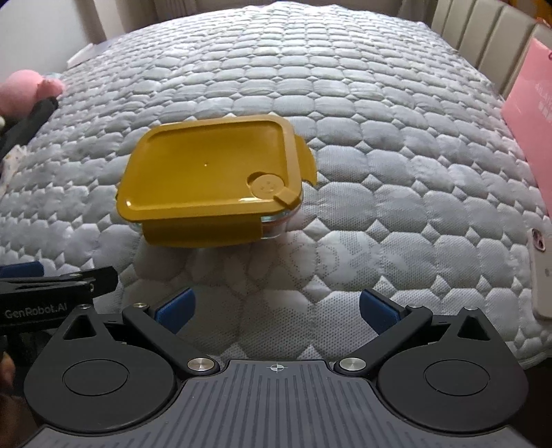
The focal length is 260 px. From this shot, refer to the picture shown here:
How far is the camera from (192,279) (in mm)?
264

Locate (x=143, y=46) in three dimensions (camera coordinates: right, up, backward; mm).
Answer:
(-529, 732, -738)

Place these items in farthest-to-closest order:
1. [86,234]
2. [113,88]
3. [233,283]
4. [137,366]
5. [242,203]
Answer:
1. [113,88]
2. [86,234]
3. [233,283]
4. [242,203]
5. [137,366]

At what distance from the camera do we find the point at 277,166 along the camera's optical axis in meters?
0.254

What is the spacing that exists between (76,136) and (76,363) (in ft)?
2.047

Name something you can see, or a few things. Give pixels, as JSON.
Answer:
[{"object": "pink box", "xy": [531, 121]}, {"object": "phone", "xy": [542, 272]}]

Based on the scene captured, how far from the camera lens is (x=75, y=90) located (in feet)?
2.034

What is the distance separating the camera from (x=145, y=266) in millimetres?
274

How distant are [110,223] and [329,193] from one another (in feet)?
0.981

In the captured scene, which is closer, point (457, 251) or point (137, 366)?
point (137, 366)

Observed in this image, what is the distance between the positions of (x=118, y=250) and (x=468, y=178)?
0.517m

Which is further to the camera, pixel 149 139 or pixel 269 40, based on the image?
pixel 269 40

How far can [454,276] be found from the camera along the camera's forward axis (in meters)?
0.245

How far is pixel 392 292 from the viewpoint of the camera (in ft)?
0.805

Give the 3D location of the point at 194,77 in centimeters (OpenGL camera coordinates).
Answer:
(-18.8, 35.0, -50.2)

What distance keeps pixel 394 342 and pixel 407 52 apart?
2.768 ft

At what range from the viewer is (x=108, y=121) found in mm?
443

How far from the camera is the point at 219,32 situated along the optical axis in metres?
0.697
